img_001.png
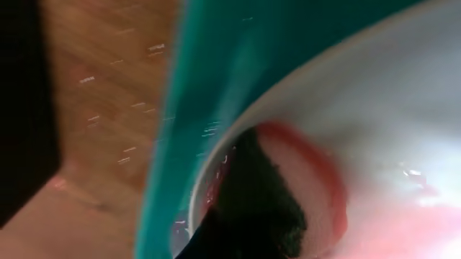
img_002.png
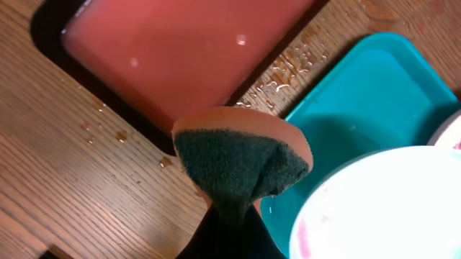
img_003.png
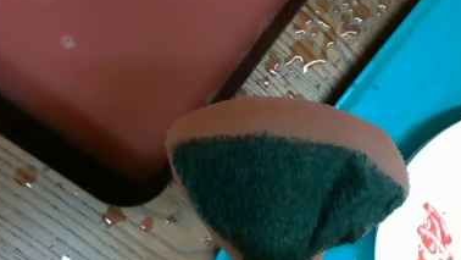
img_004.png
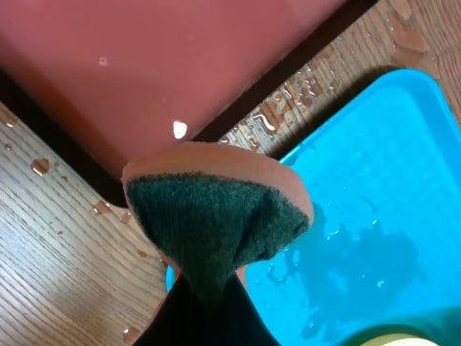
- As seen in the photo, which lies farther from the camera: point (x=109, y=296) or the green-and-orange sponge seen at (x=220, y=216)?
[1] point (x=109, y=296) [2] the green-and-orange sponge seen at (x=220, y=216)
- [1]
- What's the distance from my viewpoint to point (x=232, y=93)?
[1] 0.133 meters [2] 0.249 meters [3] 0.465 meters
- [2]
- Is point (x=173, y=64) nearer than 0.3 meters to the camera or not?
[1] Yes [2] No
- [1]
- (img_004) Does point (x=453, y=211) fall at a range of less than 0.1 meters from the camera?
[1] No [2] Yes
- [1]
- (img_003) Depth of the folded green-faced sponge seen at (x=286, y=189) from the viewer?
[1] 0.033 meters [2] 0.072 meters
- [2]
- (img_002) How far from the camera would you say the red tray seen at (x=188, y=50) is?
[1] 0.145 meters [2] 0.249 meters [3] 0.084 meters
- [2]
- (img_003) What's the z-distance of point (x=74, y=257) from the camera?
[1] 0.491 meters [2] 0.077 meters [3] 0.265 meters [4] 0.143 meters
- [3]
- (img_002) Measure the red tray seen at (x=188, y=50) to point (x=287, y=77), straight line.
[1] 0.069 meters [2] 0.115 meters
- [2]
